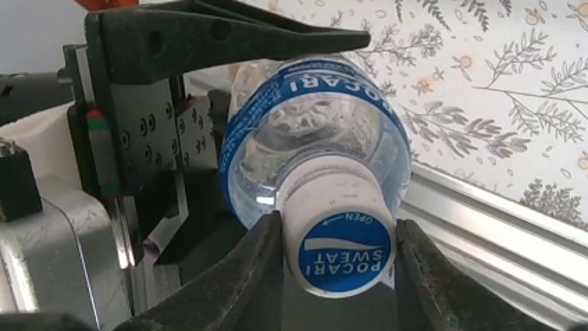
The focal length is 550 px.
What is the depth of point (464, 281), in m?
0.098
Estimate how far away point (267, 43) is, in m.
0.215
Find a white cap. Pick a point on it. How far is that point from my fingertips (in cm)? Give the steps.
Where the fingertips would meet: pixel (342, 231), depth: about 14.9 cm
White cap: pixel (338, 221), depth: about 13.3 cm
Ahead = object depth - fingertip depth = 13.3 - 14.9 = -1.6 cm
Right of the fingertips: about -0.1 cm
Down from the fingertips: about -0.4 cm
Straight-line distance = sqrt(ahead^2 + right^2 + down^2) = sqrt((-1.6)^2 + (-0.1)^2 + (-0.4)^2) = 1.7 cm
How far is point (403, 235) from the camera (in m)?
0.130
